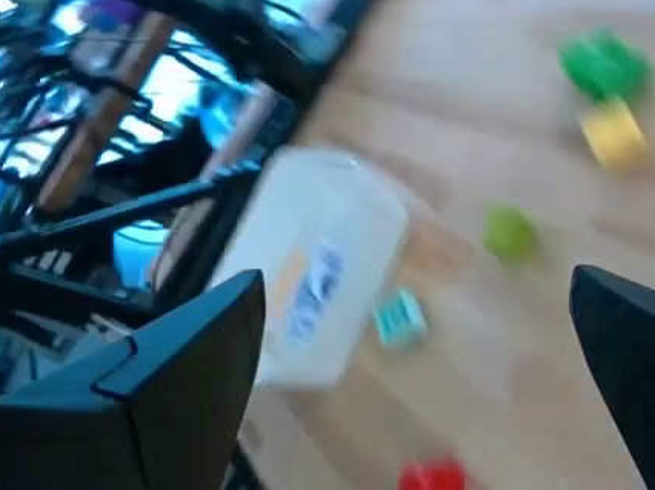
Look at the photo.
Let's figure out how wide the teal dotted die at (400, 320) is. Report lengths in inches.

1.5 in

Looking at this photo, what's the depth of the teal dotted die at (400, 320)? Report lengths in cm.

39.3 cm

